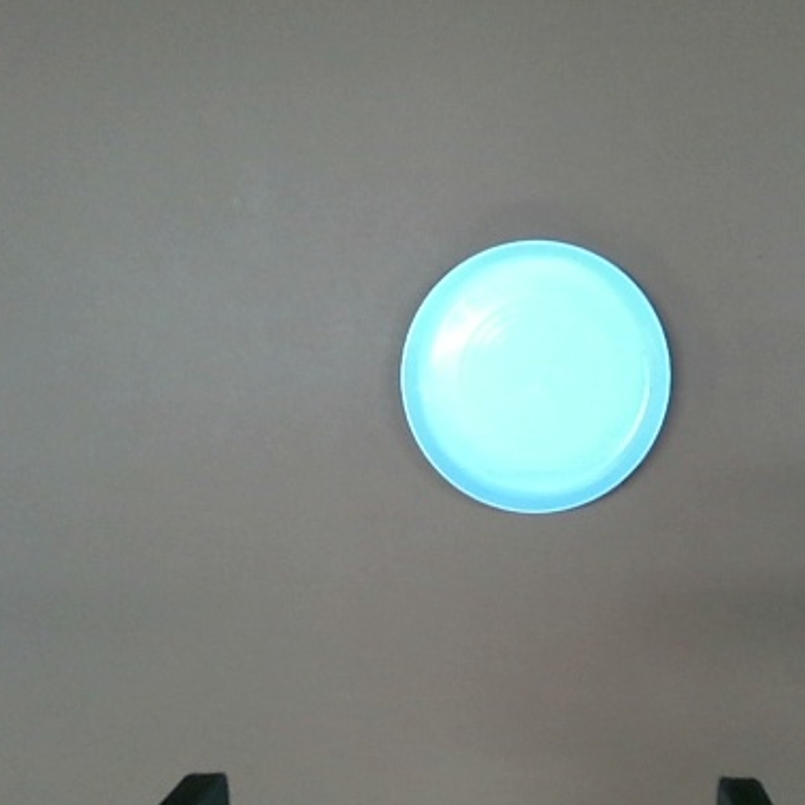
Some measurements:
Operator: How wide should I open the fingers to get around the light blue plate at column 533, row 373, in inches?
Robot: 7.3
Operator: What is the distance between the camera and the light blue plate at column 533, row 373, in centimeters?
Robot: 57.9
